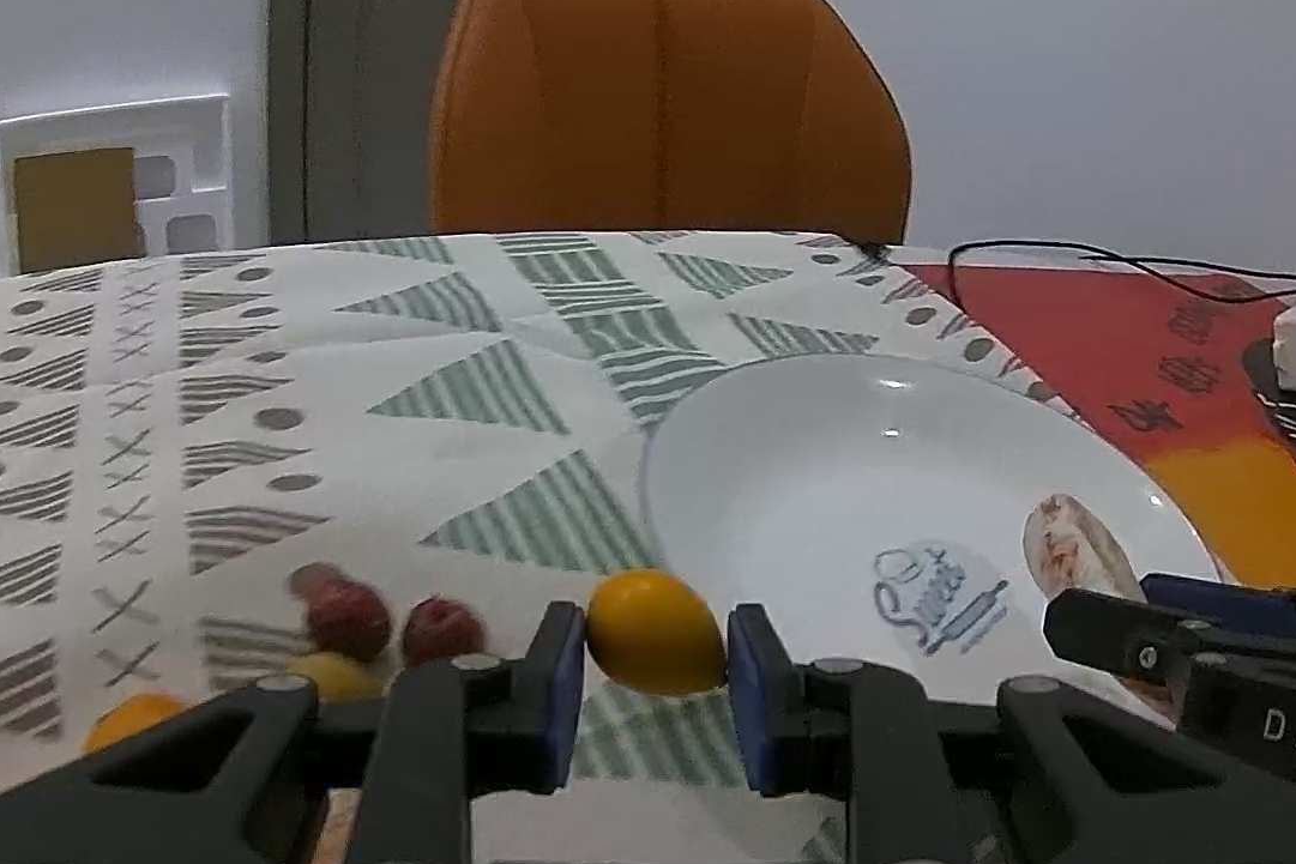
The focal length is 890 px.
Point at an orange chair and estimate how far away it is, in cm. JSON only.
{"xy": [669, 91], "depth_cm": 78.7}
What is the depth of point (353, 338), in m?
0.382
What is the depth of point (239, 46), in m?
1.375
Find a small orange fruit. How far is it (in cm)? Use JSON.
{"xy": [652, 633], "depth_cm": 14.6}
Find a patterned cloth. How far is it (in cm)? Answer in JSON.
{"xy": [107, 393], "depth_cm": 32.3}
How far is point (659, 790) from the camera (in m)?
0.220
